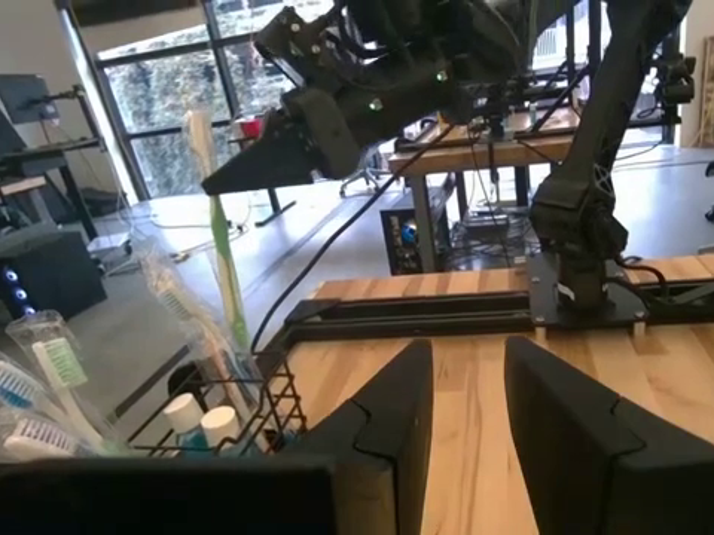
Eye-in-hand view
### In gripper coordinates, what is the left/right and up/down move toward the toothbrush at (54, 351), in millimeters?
left: 217 mm and down: 76 mm

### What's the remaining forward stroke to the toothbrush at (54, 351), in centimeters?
~13.5 cm

